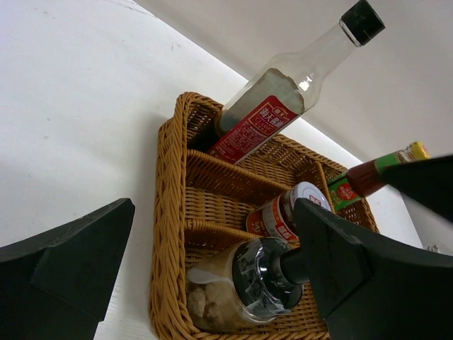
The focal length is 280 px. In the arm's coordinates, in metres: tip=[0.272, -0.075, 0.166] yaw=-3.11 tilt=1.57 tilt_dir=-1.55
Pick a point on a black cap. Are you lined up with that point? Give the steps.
Black cap: at (364, 23)
Going straight down, the gripper lands at: (113, 281)
Offset right in the image ≈ 0.079 m
Offset up in the image ≈ 0.152 m
Image right, in the arm's axes = (cos(yaw), sin(yaw)) = (cos(-3.11), sin(-3.11)) = (-1.000, -0.032)
Image up, in the arm's axes = (-sin(yaw), cos(yaw)) = (0.032, -1.000)
Move = offset right × image right + offset up × image up = 0.079 × (-1.000, -0.032) + 0.152 × (0.032, -1.000) = (-0.074, -0.155) m
Goal = tip + move = (0.272, -0.075) + (-0.074, -0.155) = (0.198, -0.230) m
Length of the move = √((-0.074)² + (-0.155)²) = 0.172 m
Lined up (within 0.02 m)? 0.172 ≥ 0.02, so no
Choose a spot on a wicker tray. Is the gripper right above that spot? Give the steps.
Wicker tray: at (207, 195)
Going straight down, the gripper lands at: (113, 281)
Offset right in the image ≈ 0.088 m
Offset up in the image ≈ 0.123 m
Image right, in the arm's axes = (cos(yaw), sin(yaw)) = (cos(-3.11), sin(-3.11)) = (-1.000, -0.032)
Image up, in the arm's axes = (-sin(yaw), cos(yaw)) = (0.032, -1.000)
Move = offset right × image right + offset up × image up = 0.088 × (-1.000, -0.032) + 0.123 × (0.032, -1.000) = (-0.084, -0.126) m
Goal = tip + move = (0.272, -0.075) + (-0.084, -0.126) = (0.188, -0.201) m
Length of the move = √((-0.084)² + (-0.126)²) = 0.151 m
Lined up (within 0.02 m)? 0.151 ≥ 0.02, so no
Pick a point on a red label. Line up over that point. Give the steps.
Red label: at (271, 116)
Going straight down, the gripper lands at: (113, 281)
Offset right in the image ≈ 0.073 m
Offset up in the image ≈ 0.136 m
Image right, in the arm's axes = (cos(yaw), sin(yaw)) = (cos(-3.11), sin(-3.11)) = (-1.000, -0.032)
Image up, in the arm's axes = (-sin(yaw), cos(yaw)) = (0.032, -1.000)
Move = offset right × image right + offset up × image up = 0.073 × (-1.000, -0.032) + 0.136 × (0.032, -1.000) = (-0.069, -0.138) m
Goal = tip + move = (0.272, -0.075) + (-0.069, -0.138) = (0.203, -0.213) m
Length of the move = √((-0.069)² + (-0.138)²) = 0.154 m
Lined up before moving (within 0.02 m)? 0.154 ≥ 0.02, so no
